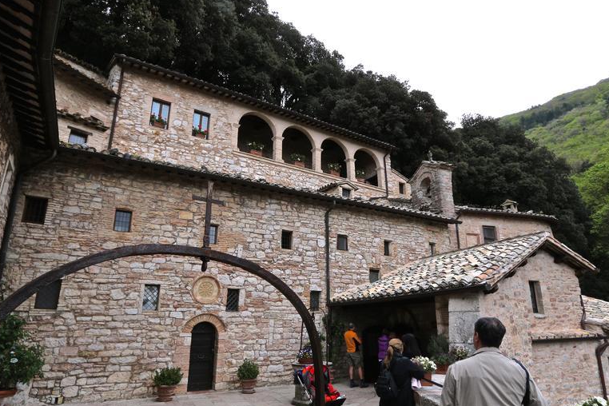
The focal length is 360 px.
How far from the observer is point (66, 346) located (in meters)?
8.19

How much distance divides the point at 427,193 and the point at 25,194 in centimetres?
1489

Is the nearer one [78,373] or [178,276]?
[78,373]

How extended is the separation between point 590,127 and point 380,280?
201 feet

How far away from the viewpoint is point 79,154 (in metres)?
8.95

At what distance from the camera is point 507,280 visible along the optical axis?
26.1 ft

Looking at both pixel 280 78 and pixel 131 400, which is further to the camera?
pixel 280 78

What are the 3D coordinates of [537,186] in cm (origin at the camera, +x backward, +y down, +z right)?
(-2466, -115, 1660)

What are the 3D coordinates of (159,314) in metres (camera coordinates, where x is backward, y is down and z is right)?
(-9.20, 2.87, -3.70)

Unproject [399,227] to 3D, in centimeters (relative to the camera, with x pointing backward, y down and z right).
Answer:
(-1381, 97, 374)

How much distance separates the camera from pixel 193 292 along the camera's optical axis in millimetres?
9712

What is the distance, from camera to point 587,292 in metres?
22.5

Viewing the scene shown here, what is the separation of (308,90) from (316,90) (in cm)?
73

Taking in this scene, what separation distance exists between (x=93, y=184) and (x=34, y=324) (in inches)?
136

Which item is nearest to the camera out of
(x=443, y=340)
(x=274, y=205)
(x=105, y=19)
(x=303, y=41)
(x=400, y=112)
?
(x=443, y=340)

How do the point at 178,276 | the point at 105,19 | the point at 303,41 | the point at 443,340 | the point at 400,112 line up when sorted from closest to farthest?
1. the point at 443,340
2. the point at 178,276
3. the point at 105,19
4. the point at 400,112
5. the point at 303,41

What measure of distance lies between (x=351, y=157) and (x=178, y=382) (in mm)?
15011

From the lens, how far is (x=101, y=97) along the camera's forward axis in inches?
572

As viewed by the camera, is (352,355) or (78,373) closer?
(78,373)

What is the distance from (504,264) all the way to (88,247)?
9899 mm

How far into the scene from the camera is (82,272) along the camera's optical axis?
28.7 ft

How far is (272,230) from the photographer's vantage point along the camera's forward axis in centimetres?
1127

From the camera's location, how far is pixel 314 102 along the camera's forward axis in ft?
87.2
